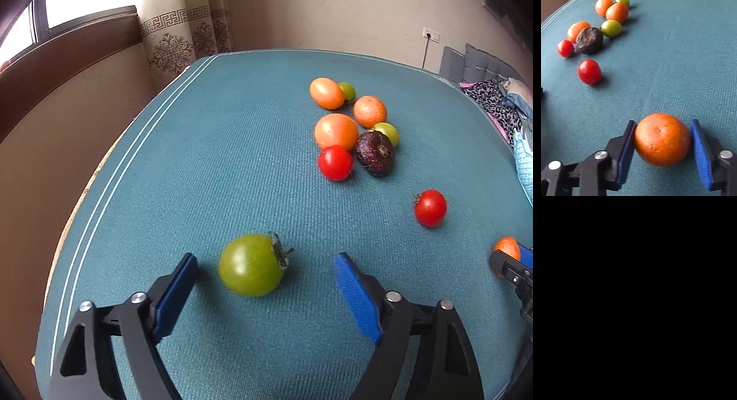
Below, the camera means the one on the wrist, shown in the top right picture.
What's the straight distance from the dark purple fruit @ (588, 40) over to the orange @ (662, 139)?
Roughly 17.7 cm in a straight line.
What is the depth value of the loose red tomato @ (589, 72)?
Close to 17.1 cm.
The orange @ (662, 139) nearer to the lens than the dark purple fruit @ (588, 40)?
Yes
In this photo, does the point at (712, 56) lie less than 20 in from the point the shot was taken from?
Yes
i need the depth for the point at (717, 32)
It's 18.0 cm away.
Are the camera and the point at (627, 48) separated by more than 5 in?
Yes
